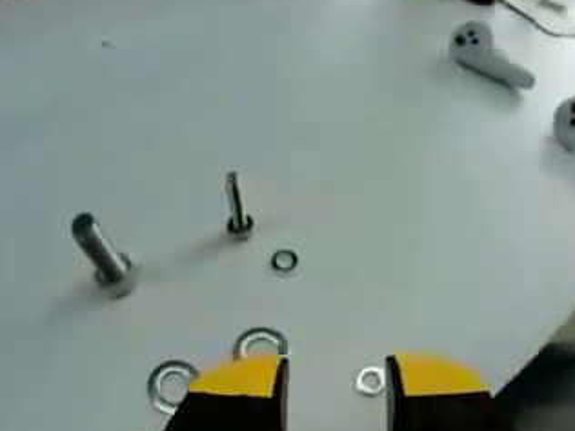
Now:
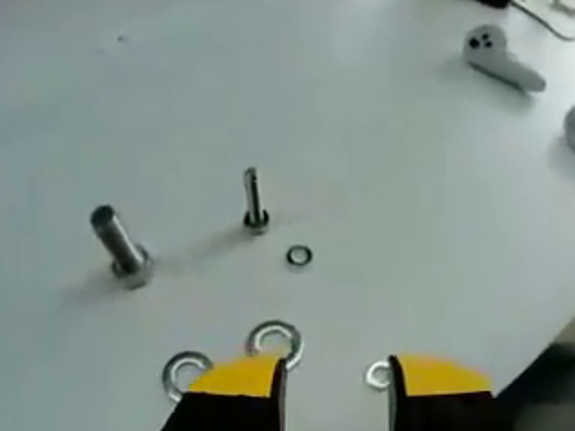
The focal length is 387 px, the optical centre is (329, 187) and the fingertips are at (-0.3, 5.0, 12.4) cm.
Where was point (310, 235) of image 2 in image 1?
[296, 239]
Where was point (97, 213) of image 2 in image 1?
[77, 221]
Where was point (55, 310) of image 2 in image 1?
[43, 320]
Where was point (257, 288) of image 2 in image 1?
[243, 294]
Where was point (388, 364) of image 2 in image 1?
[381, 367]
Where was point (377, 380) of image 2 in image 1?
[367, 386]
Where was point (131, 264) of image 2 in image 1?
[115, 273]
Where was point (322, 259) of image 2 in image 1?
[308, 261]
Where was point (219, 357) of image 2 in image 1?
[204, 365]
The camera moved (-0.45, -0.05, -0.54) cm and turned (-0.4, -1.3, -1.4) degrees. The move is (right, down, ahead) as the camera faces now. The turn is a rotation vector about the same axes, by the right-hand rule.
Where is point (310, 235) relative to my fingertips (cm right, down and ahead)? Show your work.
Match in image 1: (296, 239)
Lens distortion: small
With the camera's turn undone = (296, 239) rotated by (0.4, 1.3, 1.4) degrees = (304, 235)
Parallax in x = 304 - 310 = -6 px, too small to triangulate
Depth ≈ 29.2 cm
Right of the camera = (x - centre x) · depth / focal length = (310 - 329) · 29.2 / 387 = -1.4 cm
Down from the camera = (y - centre y) · depth / focal length = (235 - 187) · 29.2 / 387 = 3.6 cm
Offset = (right, down, depth) - fingertips = (-1.4, 3.6, 29.2) - (-0.3, 5.0, 12.4) = (-1.1, -1.4, 16.8) cm
Would the fingertips close on that exact spot? no
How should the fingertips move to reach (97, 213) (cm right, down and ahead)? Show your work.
Match in image 1: (77, 221)
Lens distortion: too large to triangulate
Depth ≈ 20.5 cm
Right of the camera ≈ -14.2 cm
Down from the camera ≈ 1.6 cm
Offset = (right, down, depth) - fingertips = (-14.2, 1.6, 20.5) - (-0.3, 5.0, 12.4) = (-13.9, -3.4, 8.1) cm
Would the fingertips close on that exact spot? no
